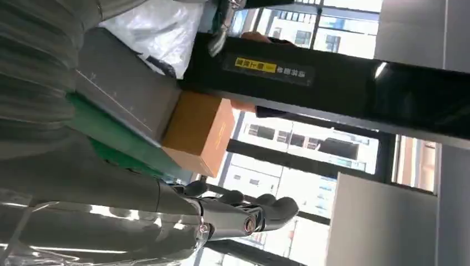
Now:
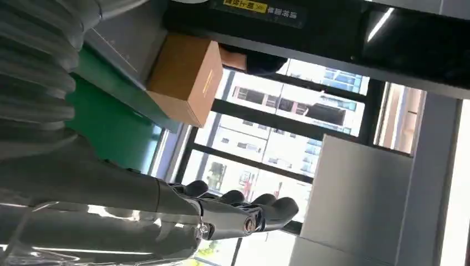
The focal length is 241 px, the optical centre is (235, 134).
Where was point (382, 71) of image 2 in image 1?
[395, 127]
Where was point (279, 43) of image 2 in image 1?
[289, 101]
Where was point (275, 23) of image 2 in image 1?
[285, 82]
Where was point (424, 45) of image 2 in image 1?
[435, 100]
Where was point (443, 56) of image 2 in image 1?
[457, 111]
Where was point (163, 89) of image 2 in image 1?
[177, 145]
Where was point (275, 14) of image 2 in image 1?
[284, 74]
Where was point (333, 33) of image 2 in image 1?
[342, 90]
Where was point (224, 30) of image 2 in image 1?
[236, 89]
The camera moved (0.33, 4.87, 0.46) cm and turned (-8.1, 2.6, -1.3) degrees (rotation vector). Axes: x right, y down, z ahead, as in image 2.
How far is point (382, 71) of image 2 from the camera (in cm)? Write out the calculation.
Match in image 1: (395, 127)
Lens distortion: small
Corrected for the turn = (395, 127) rotated by (8.1, -2.6, 1.3) degrees = (382, 97)
Disparity in y = 97 - 71 = 26 px
Pixels from centre = 97 - 134 = -37 px
Depth = (focal length * move down - pixels from centre * move ahead) / disparity = (241 * 4.87 - (-37) * 0.46) / 26 = (1173.67 - (-17.02)) / 26 = 1190.69 / 26 = 45.8 cm
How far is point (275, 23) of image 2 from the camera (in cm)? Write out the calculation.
Match in image 1: (285, 82)
Lens distortion: small
Corrected for the turn = (285, 82) rotated by (8.1, -2.6, 1.3) degrees = (277, 47)
Disparity in y = 47 - 23 = 24 px
Pixels from centre = 47 - 134 = -87 px
Depth = (focal length * move down - pixels from centre * move ahead) / disparity = (241 * 4.87 - (-87) * 0.46) / 24 = (1173.67 - (-40.02)) / 24 = 1213.69 / 24 = 50.6 cm
